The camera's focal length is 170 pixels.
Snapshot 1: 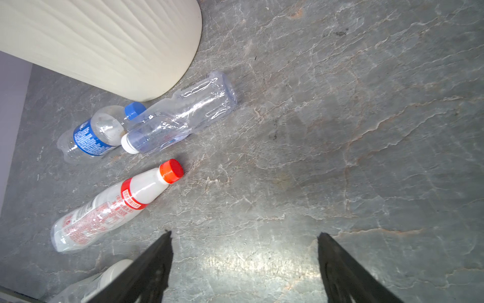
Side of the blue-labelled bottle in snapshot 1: left.
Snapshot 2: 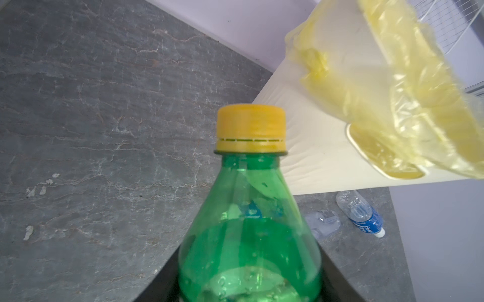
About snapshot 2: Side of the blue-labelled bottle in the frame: right.
